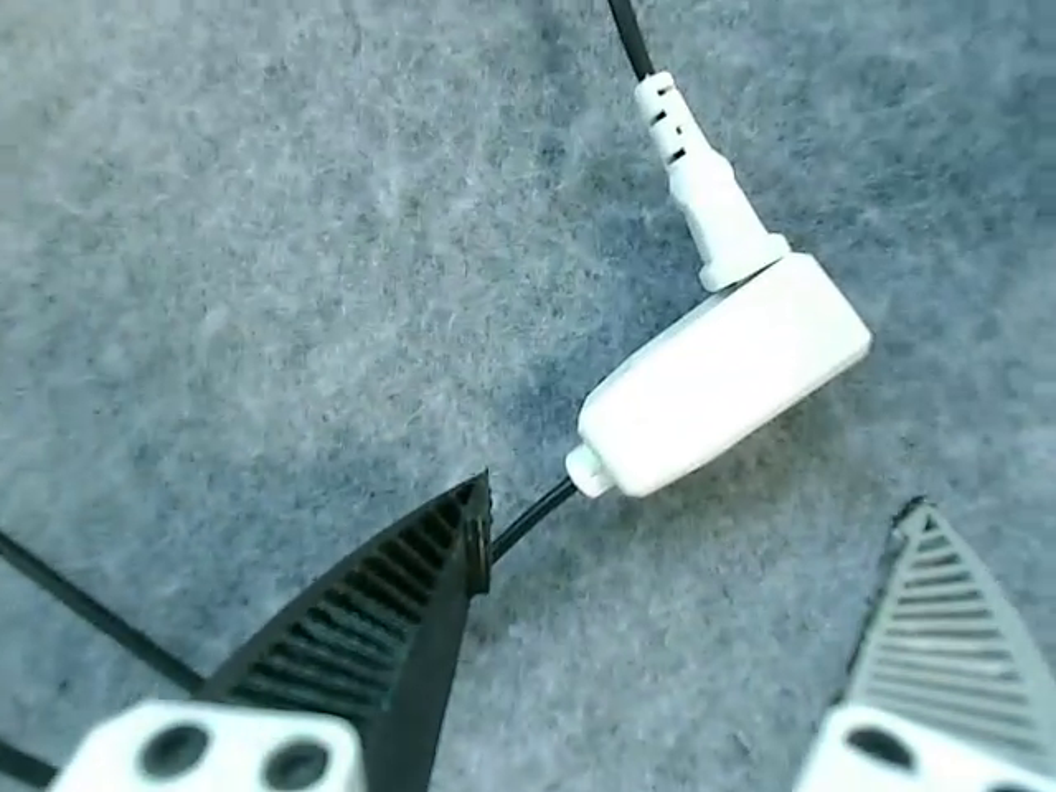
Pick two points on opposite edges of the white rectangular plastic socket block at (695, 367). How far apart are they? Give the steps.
True span ≈ 2.6 cm
Edge pixels: (669, 328), (742, 437)
Span in pixels = √((742 − 669)² + (437 − 328)²) = 131 px
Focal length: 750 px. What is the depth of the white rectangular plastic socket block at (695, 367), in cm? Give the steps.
Distance = focal length × true span / span in pixels = 750 × 2.6 / 131 = 14.9 cm
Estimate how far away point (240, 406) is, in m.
0.208
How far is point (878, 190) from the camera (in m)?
0.168
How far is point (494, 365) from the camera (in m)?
0.189
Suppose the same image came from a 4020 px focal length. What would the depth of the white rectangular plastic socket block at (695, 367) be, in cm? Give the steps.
Distance = focal length × true span / span in pixels = 4020 × 2.6 / 131 = 79.8 cm
